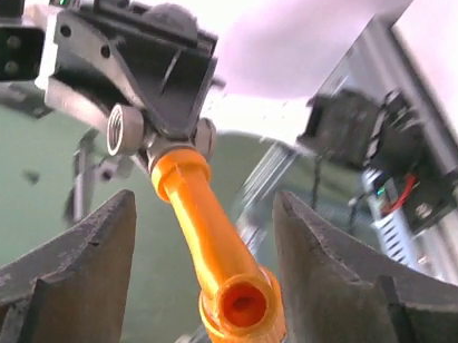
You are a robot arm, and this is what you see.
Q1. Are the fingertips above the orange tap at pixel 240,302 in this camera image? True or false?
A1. True

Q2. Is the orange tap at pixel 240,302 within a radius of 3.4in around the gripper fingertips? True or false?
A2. True

